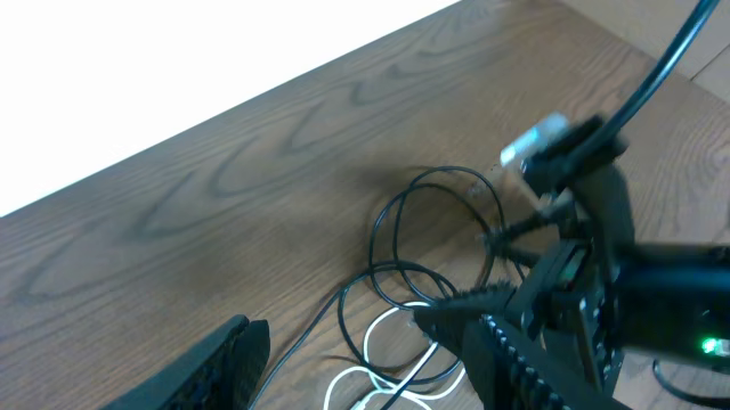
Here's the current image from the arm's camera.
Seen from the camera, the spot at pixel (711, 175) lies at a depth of 562 mm.
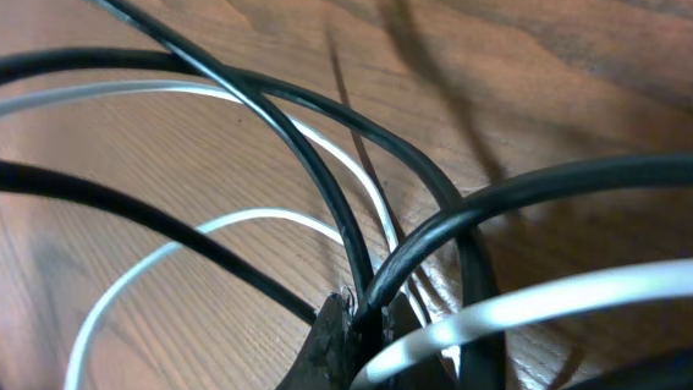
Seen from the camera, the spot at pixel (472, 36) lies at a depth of 115 mm.
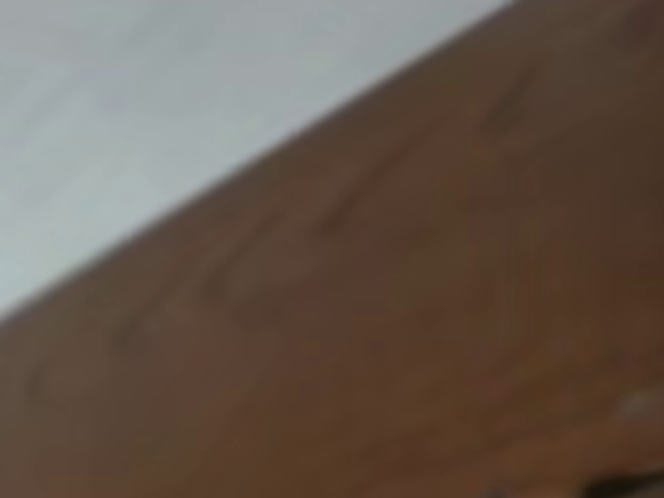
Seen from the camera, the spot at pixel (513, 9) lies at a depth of 585 mm.
